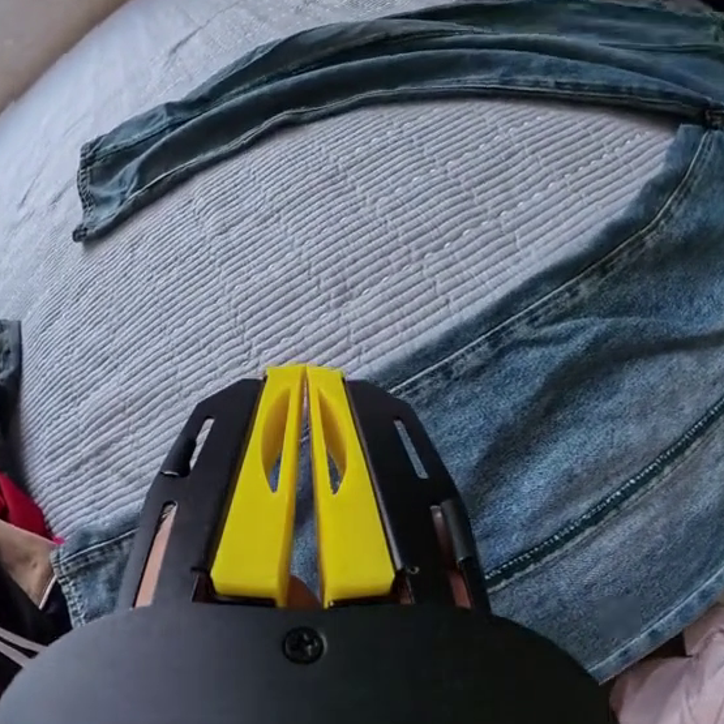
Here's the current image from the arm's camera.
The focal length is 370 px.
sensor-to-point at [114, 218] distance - 37 centimetres
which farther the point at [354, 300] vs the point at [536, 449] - The point at [354, 300]
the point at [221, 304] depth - 31 centimetres
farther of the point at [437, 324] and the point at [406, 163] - The point at [406, 163]
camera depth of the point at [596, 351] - 23 centimetres
